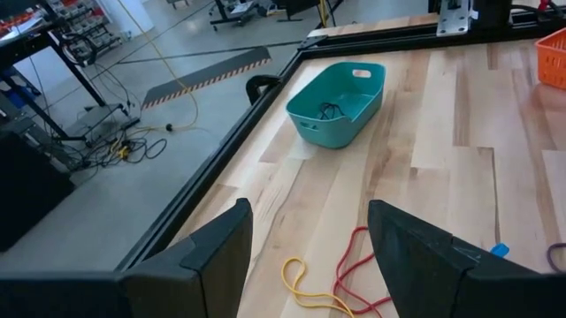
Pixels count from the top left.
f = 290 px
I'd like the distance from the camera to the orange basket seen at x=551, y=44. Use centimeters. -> 38 cm.
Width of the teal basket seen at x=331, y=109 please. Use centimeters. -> 17 cm.
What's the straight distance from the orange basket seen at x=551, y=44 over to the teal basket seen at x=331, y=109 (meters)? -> 0.30 m.
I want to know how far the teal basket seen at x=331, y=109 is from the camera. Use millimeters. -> 485 mm.
